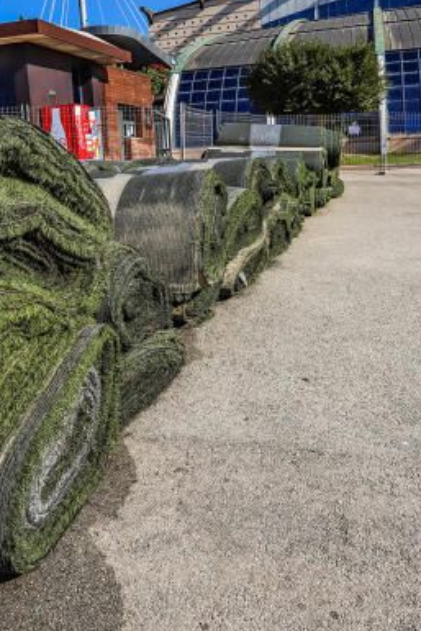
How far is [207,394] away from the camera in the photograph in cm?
346

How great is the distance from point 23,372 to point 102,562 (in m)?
0.71

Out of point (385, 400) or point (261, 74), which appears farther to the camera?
point (261, 74)

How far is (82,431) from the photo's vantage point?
242cm

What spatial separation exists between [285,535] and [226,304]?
3.09 metres

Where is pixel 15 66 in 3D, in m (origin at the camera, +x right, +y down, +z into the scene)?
(-6.05, -7.73, 17.38)

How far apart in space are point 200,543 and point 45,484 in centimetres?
59

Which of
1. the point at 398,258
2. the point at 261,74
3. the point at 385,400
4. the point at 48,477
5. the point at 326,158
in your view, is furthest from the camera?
the point at 261,74

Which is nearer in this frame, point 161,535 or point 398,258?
point 161,535

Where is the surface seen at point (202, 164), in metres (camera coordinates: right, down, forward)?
(-0.08, -1.45, 5.48)

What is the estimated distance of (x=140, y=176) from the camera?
14.9 feet

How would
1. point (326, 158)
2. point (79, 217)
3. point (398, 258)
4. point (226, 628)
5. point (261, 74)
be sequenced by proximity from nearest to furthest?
point (226, 628) → point (79, 217) → point (398, 258) → point (326, 158) → point (261, 74)

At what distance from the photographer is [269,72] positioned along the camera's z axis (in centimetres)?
3082

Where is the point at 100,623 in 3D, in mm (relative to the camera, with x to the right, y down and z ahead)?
(-328, 909, 1899)

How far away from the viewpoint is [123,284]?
2963 mm

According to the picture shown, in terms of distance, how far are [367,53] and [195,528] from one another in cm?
3200

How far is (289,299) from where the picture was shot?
526 cm

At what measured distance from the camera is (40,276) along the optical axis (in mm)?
2421

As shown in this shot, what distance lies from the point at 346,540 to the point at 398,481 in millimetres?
454

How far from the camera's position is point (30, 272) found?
7.68 feet

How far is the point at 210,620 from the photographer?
1.89 m

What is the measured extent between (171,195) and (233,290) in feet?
4.49

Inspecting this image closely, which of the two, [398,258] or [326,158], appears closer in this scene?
[398,258]
